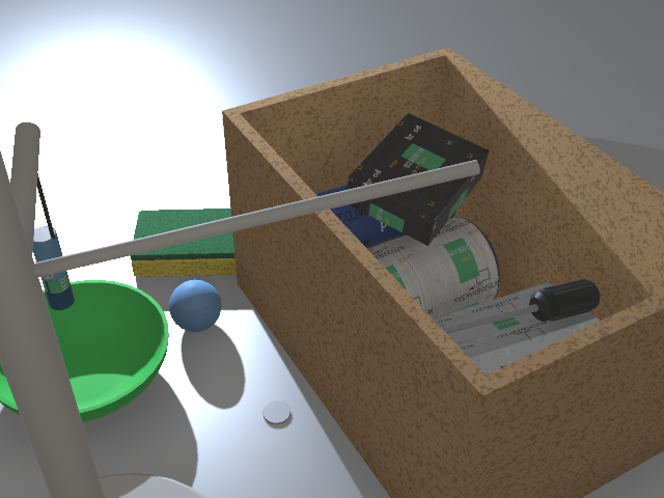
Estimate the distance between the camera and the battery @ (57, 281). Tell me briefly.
Roughly 44.5 centimetres.

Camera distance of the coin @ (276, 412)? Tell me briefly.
The coin @ (276, 412) sits about 59.1 centimetres away.

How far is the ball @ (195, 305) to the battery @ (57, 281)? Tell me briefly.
I'd say 18.9 centimetres.

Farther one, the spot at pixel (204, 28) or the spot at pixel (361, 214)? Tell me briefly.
The spot at pixel (204, 28), by depth.

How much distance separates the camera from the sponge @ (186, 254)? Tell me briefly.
It's about 68.7 centimetres away.

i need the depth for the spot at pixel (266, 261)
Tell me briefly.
Somewhere near 60.9 centimetres.

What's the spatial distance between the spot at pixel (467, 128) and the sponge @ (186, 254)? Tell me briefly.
Roughly 25.5 centimetres in a straight line.

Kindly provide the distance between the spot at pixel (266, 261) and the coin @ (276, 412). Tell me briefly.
Close to 11.0 centimetres.

